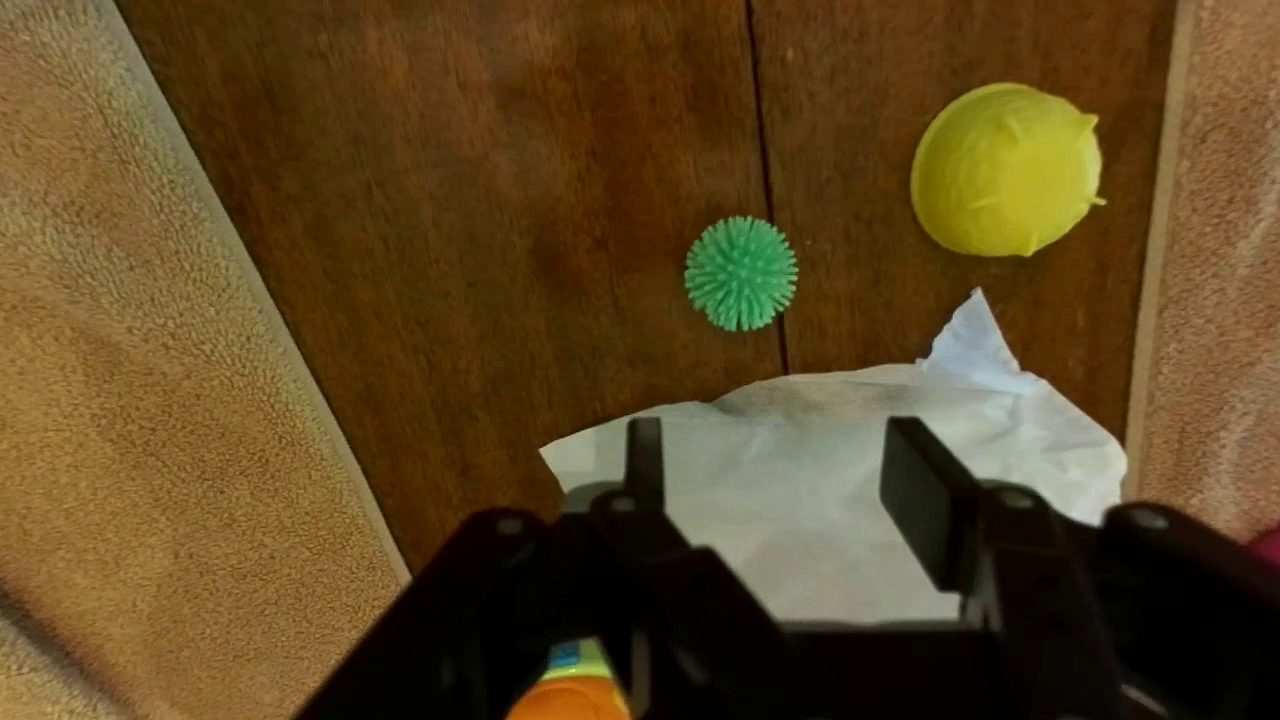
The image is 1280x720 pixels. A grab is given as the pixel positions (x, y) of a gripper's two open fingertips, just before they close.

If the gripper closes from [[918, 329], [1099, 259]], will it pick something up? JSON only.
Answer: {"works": false, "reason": "misses"}

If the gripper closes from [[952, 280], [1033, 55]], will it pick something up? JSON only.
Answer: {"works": true}

